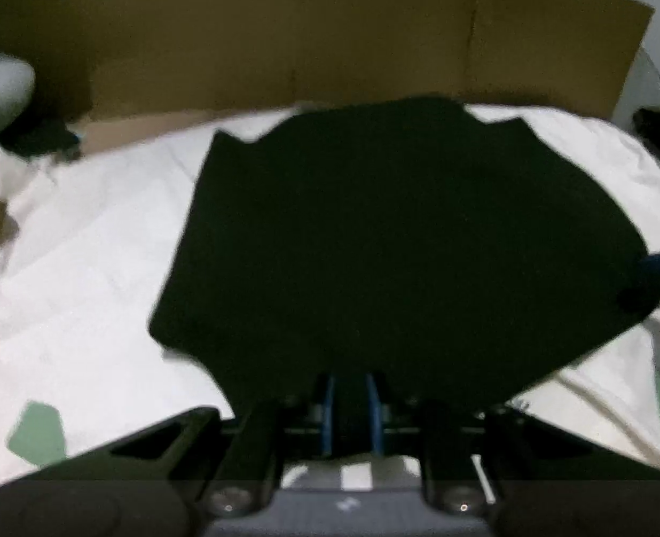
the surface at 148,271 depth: 241 mm
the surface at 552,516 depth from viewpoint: 45 mm
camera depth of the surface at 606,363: 189 mm
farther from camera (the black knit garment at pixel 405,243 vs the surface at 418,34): the surface at 418,34
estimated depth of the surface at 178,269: 224 mm
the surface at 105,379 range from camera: 187 mm
